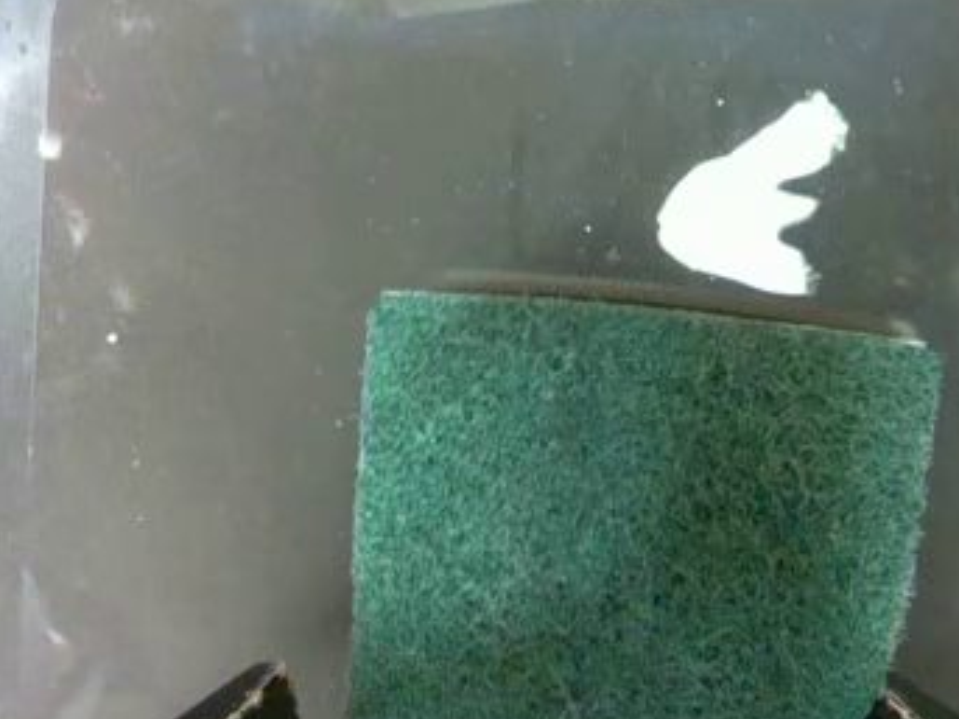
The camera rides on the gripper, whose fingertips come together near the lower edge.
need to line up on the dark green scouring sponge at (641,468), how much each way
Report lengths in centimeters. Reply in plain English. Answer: Approximately 0.7 cm to the right and 2.8 cm up.
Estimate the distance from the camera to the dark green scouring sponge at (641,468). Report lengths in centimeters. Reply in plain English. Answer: Depth: 8.6 cm.
